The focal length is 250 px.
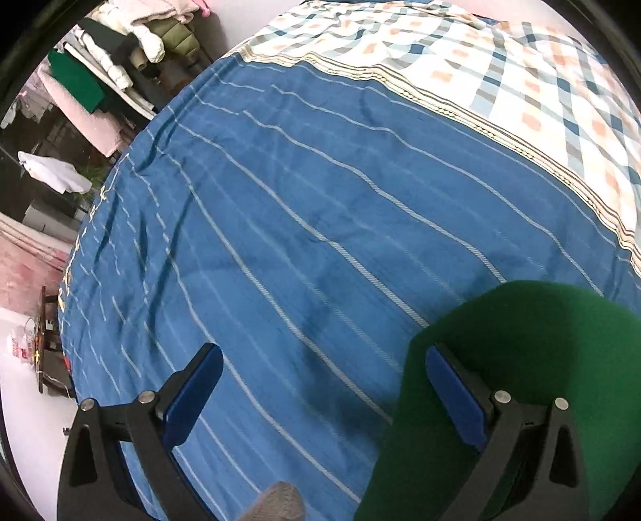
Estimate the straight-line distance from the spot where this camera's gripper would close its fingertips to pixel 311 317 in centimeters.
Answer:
4.3

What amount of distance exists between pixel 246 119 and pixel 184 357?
31.2cm

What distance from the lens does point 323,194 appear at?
0.21 meters

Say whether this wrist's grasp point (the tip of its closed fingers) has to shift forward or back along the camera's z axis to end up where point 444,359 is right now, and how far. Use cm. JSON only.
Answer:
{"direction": "back", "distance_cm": 4.1}

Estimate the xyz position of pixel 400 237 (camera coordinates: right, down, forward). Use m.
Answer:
(0.057, -0.024, 0.175)

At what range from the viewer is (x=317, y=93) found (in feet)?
0.89

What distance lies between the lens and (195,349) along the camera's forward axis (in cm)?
18.9

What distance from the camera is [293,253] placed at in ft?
0.64

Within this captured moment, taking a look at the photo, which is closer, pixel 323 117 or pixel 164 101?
pixel 323 117

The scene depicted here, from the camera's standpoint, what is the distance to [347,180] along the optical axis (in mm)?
205

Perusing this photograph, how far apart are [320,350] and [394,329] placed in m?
0.05

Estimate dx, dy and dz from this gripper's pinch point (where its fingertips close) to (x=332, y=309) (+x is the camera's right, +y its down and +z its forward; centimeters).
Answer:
(0.7, -0.7, 4.0)

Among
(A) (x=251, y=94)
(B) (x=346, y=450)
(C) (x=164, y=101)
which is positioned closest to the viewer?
(B) (x=346, y=450)

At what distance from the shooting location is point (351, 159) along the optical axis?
212mm

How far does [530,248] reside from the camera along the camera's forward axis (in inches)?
5.56

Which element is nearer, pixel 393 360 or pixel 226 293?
pixel 393 360

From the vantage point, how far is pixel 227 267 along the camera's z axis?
0.21 meters

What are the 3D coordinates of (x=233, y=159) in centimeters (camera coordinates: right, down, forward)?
(-10.9, -13.6, 26.4)

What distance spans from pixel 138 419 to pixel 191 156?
14.15 inches

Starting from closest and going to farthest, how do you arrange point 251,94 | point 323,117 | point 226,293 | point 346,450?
point 346,450 → point 226,293 → point 323,117 → point 251,94

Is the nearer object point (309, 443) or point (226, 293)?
point (309, 443)

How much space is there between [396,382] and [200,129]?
43.5 cm

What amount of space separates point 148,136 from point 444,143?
0.53 meters

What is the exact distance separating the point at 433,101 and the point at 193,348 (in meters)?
0.37

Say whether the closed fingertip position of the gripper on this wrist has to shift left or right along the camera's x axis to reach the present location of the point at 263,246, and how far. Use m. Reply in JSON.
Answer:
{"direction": "left", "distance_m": 0.051}

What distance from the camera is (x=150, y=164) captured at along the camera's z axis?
34.0 centimetres

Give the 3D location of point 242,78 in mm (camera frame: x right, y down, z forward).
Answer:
(-156, -375, 350)
